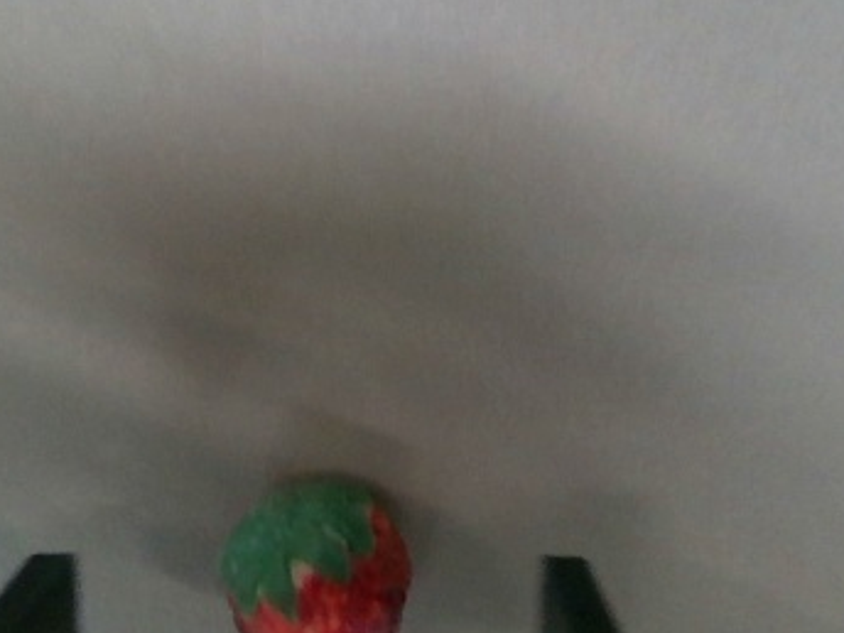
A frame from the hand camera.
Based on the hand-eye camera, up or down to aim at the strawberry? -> Up.
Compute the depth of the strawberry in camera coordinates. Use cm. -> 15.0 cm.
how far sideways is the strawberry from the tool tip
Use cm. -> 0.2 cm right.
